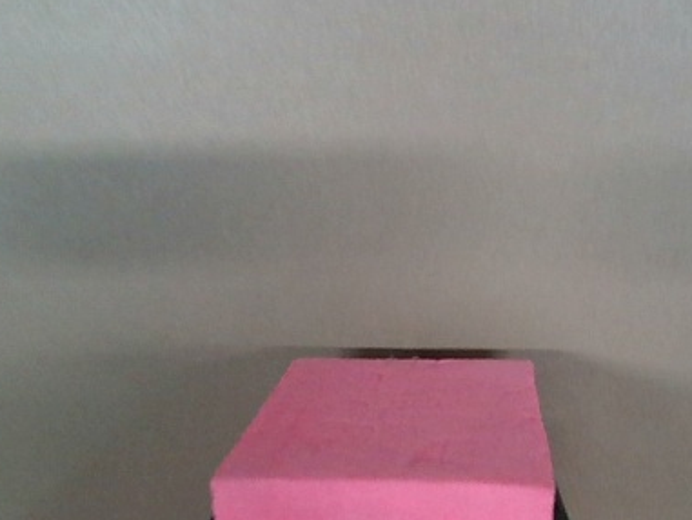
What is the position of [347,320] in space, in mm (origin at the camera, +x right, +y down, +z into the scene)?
(1, 16, 190)

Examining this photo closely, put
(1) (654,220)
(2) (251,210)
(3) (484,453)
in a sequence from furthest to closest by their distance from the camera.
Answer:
1. (2) (251,210)
2. (1) (654,220)
3. (3) (484,453)

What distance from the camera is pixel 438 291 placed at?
0.183 metres

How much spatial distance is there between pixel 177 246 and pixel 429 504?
108 mm

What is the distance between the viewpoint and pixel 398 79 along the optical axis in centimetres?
17.1

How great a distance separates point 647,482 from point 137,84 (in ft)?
0.563

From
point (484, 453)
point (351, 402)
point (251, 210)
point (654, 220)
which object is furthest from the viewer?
point (251, 210)

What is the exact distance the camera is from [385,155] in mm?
176

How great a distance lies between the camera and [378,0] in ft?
0.547

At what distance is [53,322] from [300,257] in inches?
2.95

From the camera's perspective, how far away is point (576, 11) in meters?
0.158

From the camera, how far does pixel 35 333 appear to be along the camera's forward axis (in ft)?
0.694

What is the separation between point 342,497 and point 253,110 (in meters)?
0.102

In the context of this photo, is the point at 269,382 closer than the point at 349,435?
No

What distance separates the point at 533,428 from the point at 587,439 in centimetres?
6.5

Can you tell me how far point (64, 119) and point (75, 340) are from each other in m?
0.062

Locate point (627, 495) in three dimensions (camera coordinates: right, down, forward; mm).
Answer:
(78, 65, 187)

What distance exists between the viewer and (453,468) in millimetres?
117

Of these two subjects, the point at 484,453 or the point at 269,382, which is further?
the point at 269,382

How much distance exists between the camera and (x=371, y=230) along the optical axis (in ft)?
0.598

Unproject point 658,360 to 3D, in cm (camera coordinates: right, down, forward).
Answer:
(8.2, 2.7, 17.6)

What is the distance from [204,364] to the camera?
20.2 centimetres

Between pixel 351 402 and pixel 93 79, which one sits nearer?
pixel 351 402
